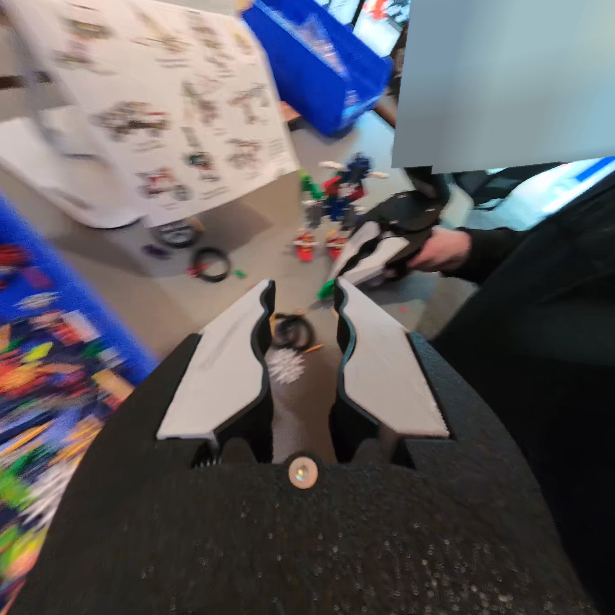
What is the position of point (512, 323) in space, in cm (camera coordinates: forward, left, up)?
(23.7, -18.8, -1.5)

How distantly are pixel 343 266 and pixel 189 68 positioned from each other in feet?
0.76

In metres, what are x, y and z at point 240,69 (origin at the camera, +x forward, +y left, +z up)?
(0.241, 0.063, 0.223)

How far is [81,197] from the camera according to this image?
280 mm

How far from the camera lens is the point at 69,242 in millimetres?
260

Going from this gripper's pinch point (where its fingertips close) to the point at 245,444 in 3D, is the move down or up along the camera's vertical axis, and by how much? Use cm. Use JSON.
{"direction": "down", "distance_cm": 4.7}

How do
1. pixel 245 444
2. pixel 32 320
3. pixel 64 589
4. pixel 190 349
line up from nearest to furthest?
pixel 64 589 → pixel 245 444 → pixel 190 349 → pixel 32 320

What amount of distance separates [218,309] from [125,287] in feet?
0.30

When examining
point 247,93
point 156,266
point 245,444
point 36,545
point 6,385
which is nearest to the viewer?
point 245,444

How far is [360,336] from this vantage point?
9.2cm

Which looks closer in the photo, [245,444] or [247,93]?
[245,444]

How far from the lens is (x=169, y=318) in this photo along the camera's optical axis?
266 millimetres

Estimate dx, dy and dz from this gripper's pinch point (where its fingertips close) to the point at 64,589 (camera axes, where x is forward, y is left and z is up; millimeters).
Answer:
(-113, 36, -57)

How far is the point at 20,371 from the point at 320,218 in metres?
0.32

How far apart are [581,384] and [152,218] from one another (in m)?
0.35

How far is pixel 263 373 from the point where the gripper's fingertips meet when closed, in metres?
0.08

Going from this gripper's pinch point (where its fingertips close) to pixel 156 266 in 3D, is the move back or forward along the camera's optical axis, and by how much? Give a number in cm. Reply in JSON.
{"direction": "forward", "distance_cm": 13.2}

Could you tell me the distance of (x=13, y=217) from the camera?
15.8cm

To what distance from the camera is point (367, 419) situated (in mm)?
66

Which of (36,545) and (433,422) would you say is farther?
(36,545)

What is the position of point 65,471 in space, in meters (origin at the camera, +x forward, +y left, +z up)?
(0.189, 0.177, -0.120)

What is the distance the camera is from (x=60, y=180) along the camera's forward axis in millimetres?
278

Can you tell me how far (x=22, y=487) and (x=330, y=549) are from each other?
0.839ft

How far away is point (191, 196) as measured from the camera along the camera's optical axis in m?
0.23

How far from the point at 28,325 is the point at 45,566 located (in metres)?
0.26

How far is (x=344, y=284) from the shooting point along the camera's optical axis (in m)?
0.12
